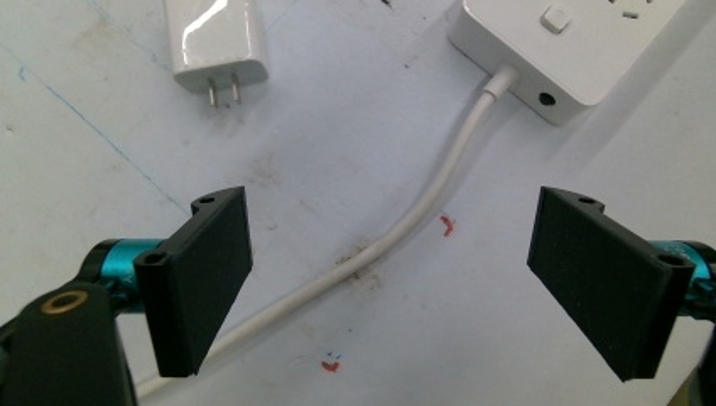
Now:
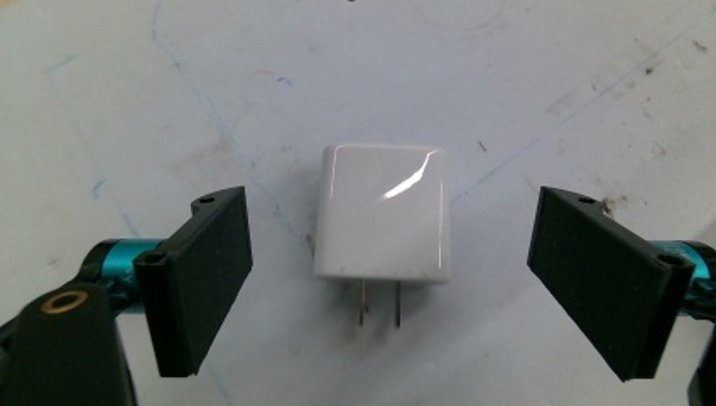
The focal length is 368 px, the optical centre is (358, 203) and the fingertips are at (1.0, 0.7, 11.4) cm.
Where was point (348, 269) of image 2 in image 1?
[190, 65]
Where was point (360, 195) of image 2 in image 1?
[189, 17]
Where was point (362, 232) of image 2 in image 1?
[195, 41]
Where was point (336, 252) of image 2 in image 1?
[180, 57]
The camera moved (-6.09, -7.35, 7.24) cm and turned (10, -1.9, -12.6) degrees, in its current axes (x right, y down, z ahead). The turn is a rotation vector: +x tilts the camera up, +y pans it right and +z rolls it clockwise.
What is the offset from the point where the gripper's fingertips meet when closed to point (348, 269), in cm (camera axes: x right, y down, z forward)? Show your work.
In image 1: (190, 65)
Lens distortion: small
Without the rotation = (190, 65) rotated by (-10, 1.9, 12.6) degrees = (238, 106)
Shift in y = 106 - 269 = -163 px
Pixels from centre = 106 - 203 = -97 px
Depth = (focal length * move down - pixels from centre * move ahead) / shift = (368 * (-7.35) - (-97) * 7.24) / (-163) = (-2704.8 - (-702.28)) / (-163) = -2002.52 / (-163) = 12.3 cm
Right of the camera = (x - centre x) * depth / focal length = (348 - 358) * 12.3 / 368 = -0.3 cm
Down from the camera = (y - centre y) * depth / focal length = (269 - 203) * 12.3 / 368 = 2.2 cm
From the fingertips = (right, down, depth) - fingertips = (-0.3, 2.2, 12.3) - (1.0, 0.7, 11.4) = (-1.3, 1.5, 0.9) cm
Would closing now pinch that exact spot? maybe
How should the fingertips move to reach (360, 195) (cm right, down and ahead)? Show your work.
In image 1: (189, 17)
Lens distortion: small
Without the rotation = (189, 17) rotated by (-10, 1.9, 12.6) degrees = (249, 66)
Shift in y = 66 - 195 = -129 px
Pixels from centre = 66 - 203 = -137 px
Depth = (focal length * move down - pixels from centre * move ahead) / shift = (368 * (-7.35) - (-137) * 7.24) / (-129) = (-2704.8 - (-991.88)) / (-129) = -1712.92 / (-129) = 13.3 cm
Right of the camera = (x - centre x) * depth / focal length = (360 - 358) * 13.3 / 368 = 0.1 cm
Down from the camera = (y - centre y) * depth / focal length = (195 - 203) * 13.3 / 368 = -0.3 cm
From the fingertips = (right, down, depth) - fingertips = (0.1, -0.3, 13.3) - (1.0, 0.7, 11.4) = (-0.9, -1.0, 1.9) cm
Would closing now pinch that exact spot? no
